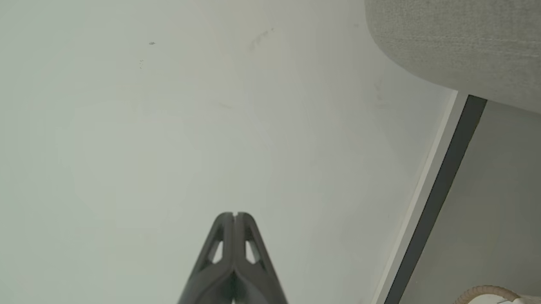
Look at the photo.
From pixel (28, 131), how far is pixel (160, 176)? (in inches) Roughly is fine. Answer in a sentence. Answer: The real-world distance between pixel (28, 131) and pixel (160, 176) is approximately 9 inches.
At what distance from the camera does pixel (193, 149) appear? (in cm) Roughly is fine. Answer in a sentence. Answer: The distance between the lens and pixel (193, 149) is 56 centimetres.
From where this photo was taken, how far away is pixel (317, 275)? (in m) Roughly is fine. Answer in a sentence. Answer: The estimated depth of pixel (317, 275) from the camera is 0.68 metres.
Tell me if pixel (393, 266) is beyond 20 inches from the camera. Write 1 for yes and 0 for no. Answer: 1
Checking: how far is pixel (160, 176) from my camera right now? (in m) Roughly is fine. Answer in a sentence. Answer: Pixel (160, 176) is at a depth of 0.57 metres.
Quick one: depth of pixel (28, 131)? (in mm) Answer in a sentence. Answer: The estimated depth of pixel (28, 131) from the camera is 505 millimetres.
